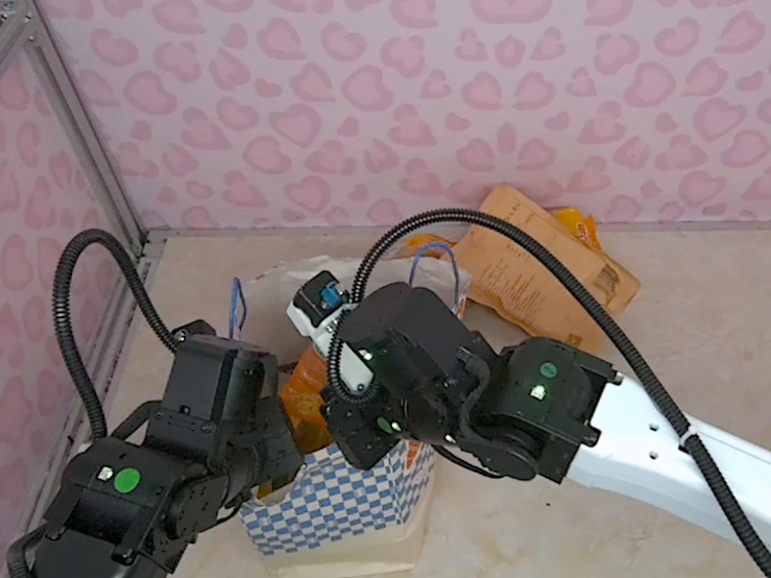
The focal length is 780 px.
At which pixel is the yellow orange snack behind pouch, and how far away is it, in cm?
(571, 215), 117.8 cm
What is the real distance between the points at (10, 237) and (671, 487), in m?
0.861
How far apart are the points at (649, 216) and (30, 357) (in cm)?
91.1
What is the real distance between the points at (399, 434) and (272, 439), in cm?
13.1
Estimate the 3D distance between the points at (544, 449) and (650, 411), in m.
0.070
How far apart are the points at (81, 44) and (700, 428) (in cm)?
92.2
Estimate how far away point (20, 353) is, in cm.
97.5
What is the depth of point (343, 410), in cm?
59.2
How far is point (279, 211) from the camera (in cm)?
123.9
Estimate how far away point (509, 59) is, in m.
1.046
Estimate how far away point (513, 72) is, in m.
1.056
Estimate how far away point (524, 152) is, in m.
1.158
